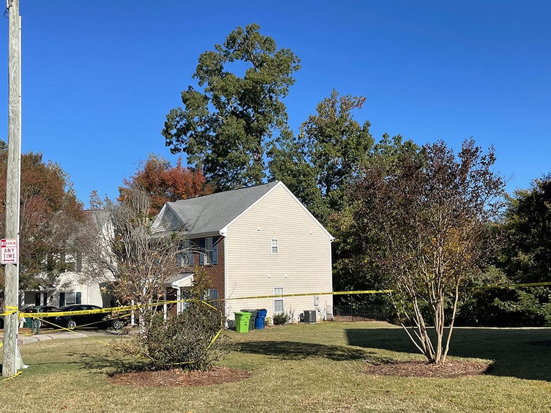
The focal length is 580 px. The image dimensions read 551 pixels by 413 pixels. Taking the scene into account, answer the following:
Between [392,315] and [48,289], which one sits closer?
[392,315]

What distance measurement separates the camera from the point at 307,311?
109 feet

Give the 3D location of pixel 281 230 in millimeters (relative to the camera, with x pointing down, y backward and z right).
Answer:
(1407, -34351, 379)

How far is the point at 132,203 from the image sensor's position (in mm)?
29006

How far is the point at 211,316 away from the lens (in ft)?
39.8

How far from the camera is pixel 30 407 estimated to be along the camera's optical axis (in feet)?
30.0

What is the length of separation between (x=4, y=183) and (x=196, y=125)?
59.0 ft

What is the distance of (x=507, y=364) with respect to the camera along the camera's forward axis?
12069 mm

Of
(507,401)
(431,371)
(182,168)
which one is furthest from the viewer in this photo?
(182,168)

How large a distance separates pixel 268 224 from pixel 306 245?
3.42 m

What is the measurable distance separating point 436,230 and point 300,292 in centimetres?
2350

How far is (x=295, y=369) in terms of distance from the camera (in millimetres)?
12264

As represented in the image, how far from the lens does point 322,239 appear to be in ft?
121

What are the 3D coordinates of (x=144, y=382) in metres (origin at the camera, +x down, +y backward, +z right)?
(3.32, -10.97, -2.47)

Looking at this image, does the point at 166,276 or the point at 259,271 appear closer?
the point at 166,276

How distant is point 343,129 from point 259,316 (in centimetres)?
2287

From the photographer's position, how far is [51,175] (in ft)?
128

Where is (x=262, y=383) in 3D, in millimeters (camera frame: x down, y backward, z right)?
(3247, -10686, -230)

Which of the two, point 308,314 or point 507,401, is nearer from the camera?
point 507,401

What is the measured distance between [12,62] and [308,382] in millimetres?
9284

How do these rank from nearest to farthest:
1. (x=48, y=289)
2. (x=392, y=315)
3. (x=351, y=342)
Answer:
(x=351, y=342) < (x=392, y=315) < (x=48, y=289)

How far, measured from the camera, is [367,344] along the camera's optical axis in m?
17.5

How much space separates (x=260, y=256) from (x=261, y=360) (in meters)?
18.8
